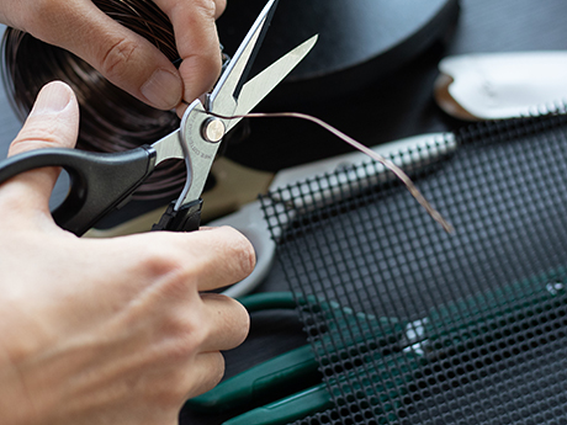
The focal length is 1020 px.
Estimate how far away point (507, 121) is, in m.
0.44
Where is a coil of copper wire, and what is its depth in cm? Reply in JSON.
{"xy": [95, 90], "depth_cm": 40.4}
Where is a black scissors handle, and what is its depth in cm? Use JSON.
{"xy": [75, 207], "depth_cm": 33.4}
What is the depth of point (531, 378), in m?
0.38
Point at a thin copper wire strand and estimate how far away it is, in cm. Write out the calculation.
Pixel: (363, 150)
Edge pixels: (210, 111), (451, 224)
Size in the image = √((451 − 210)² + (224 − 111)²) = 266 px
Physical size ≈ 9.8 cm
Depth = focal length × physical size / size in the image = 1020 × 9.8 / 266 = 37.6 cm
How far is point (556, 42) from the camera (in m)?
0.48
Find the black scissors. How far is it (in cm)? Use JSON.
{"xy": [137, 163], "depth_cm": 33.5}
